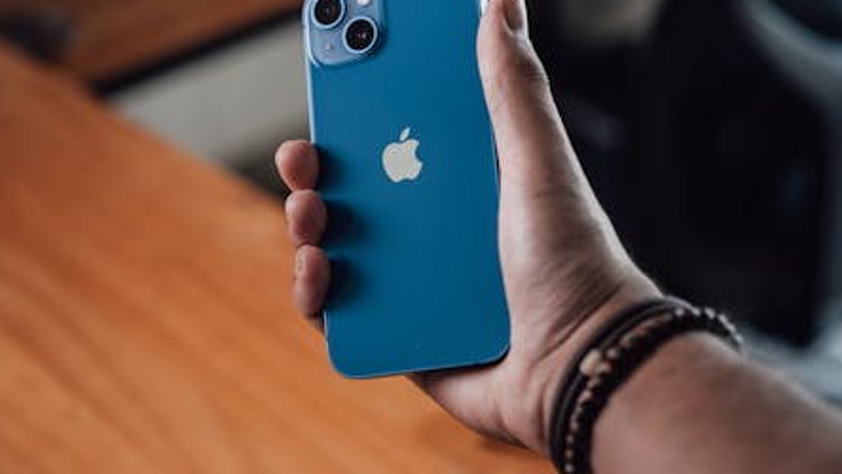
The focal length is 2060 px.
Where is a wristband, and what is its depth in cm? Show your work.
Pixel: (613, 374)
Edges: (556, 469), (674, 300)
Size in pixels = √((674 - 556)² + (469 - 300)²) = 206 px
Actual size ≈ 6.6 cm
Distance from the camera = focal length × actual size / size in pixels = 2060 × 6.6 / 206 = 66.0 cm
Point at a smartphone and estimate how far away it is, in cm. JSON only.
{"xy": [406, 169], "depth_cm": 71.9}
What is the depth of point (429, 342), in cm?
72.2
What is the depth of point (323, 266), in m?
0.72
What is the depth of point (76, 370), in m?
0.83
